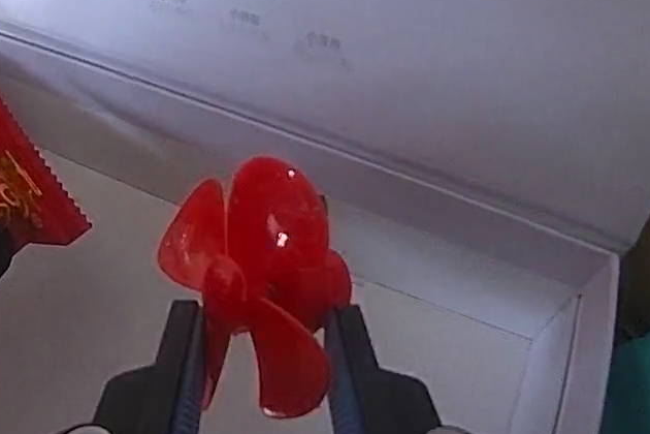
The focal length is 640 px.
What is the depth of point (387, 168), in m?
0.159
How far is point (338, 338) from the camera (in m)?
0.104
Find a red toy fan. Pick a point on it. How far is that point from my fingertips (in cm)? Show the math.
Where the fingertips would meet: at (266, 330), depth: about 12.9 cm
Red toy fan: at (262, 267), depth: about 11.8 cm
Forward = object depth - fingertip depth = 11.8 - 12.9 = -1.1 cm
Right of the fingertips: about -0.1 cm
Down from the fingertips: about -1.5 cm
Total distance = sqrt(forward^2 + right^2 + down^2) = sqrt((-1.1)^2 + (-0.1)^2 + (-1.5)^2) = 1.9 cm
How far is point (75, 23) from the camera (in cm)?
18.0
